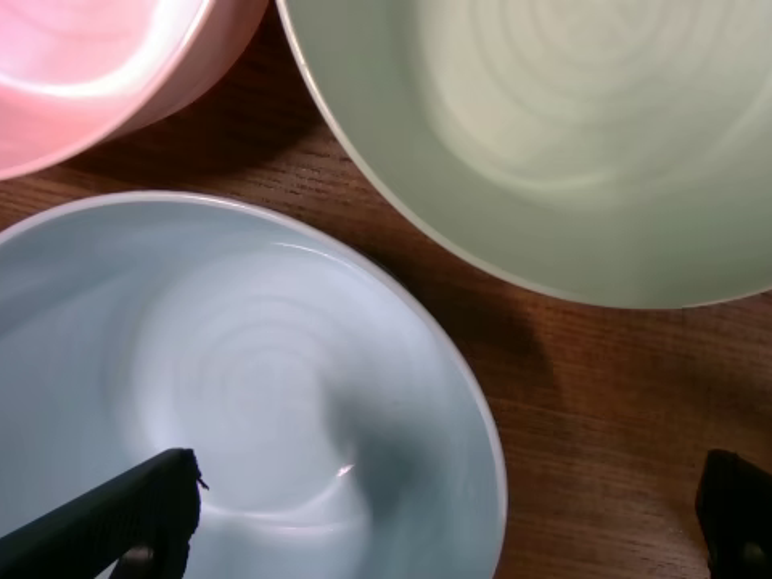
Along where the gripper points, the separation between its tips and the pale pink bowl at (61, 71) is 6.6 cm.
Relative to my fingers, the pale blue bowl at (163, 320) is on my left.
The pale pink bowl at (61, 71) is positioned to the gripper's left.
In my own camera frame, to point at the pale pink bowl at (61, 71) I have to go up.
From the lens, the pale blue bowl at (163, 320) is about 14.0 cm away.
